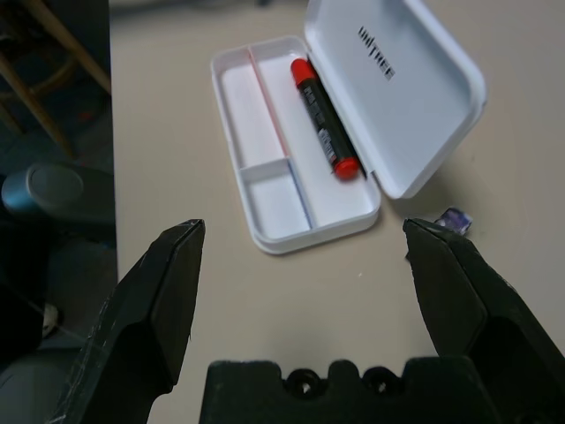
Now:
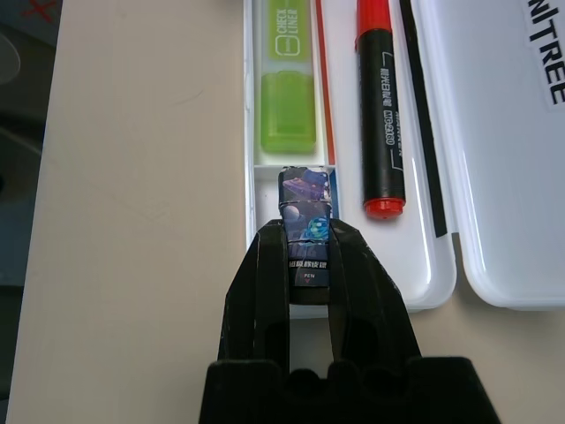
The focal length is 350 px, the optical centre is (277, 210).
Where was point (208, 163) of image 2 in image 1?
[214, 180]
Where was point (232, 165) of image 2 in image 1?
[229, 177]
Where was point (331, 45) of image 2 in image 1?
[275, 96]
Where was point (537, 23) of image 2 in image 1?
[369, 47]
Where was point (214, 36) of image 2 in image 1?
[203, 111]
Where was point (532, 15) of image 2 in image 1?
[366, 44]
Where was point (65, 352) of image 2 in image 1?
hidden
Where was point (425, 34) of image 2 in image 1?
[327, 73]
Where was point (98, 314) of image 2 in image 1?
hidden
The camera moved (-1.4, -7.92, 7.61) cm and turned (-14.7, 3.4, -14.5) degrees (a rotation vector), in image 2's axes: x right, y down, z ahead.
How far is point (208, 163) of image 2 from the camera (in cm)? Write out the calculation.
In image 1: (214, 180)
Lens distortion: small
Without the rotation = (214, 180) rotated by (14.7, -3.4, 14.5) degrees = (210, 66)
Parallax in y = 66 - 163 = -97 px
Pixels from centre = 66 - 210 = -144 px
Depth = (focal length * move down - pixels from centre * move ahead) / parallax = (350 * (-7.92) - (-144) * 7.61) / (-97) = (-2772 - (-1095.84)) / (-97) = -1676.16 / (-97) = 17.3 cm
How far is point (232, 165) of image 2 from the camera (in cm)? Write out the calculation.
In image 1: (229, 177)
Lens distortion: small
Without the rotation = (229, 177) rotated by (14.7, -3.4, 14.5) degrees = (226, 67)
Parallax in y = 67 - 165 = -98 px
Pixels from centre = 67 - 210 = -143 px
Depth = (focal length * move down - pixels from centre * move ahead) / parallax = (350 * (-7.92) - (-143) * 7.61) / (-98) = (-2772 - (-1088.23)) / (-98) = -1683.77 / (-98) = 17.2 cm
